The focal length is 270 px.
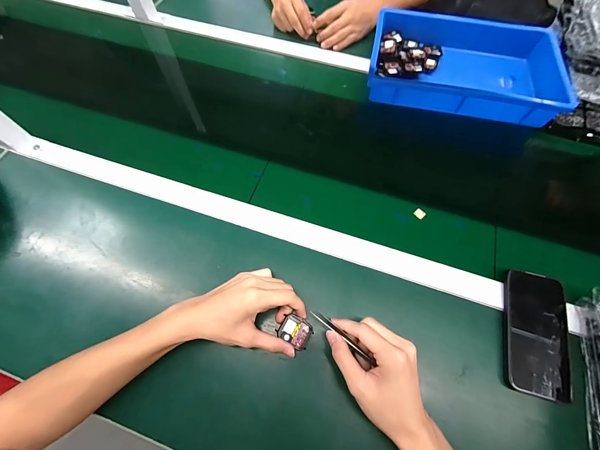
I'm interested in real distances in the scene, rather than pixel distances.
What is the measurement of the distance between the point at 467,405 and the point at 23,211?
0.75 metres

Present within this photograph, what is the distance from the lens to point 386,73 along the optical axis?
1.914 feet

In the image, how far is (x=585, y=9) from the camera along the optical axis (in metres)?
0.56

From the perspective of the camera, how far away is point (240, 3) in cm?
80.4

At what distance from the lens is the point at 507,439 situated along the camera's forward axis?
338 mm

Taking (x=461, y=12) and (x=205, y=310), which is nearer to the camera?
(x=205, y=310)

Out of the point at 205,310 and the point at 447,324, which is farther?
the point at 447,324

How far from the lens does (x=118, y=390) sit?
1.085 ft

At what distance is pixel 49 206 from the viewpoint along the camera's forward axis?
471 millimetres

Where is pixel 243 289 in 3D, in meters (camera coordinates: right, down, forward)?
(-0.071, 0.081, 0.339)

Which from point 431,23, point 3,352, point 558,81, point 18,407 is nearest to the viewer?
point 18,407

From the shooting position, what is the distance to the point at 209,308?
0.34m

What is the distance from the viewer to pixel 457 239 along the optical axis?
440mm

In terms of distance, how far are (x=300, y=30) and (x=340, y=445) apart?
2.590 feet

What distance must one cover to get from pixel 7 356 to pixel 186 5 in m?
0.90

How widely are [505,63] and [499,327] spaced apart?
1.978ft

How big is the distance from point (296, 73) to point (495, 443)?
719mm

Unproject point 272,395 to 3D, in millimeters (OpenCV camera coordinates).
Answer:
(-36, 219, 346)

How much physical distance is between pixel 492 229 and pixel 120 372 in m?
0.57

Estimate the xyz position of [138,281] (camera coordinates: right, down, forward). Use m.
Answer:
(-0.246, 0.085, 0.408)

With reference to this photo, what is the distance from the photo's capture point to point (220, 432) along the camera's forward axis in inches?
12.55

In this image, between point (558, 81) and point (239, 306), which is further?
point (558, 81)

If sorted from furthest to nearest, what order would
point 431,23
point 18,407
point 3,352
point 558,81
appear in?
point 431,23, point 558,81, point 3,352, point 18,407
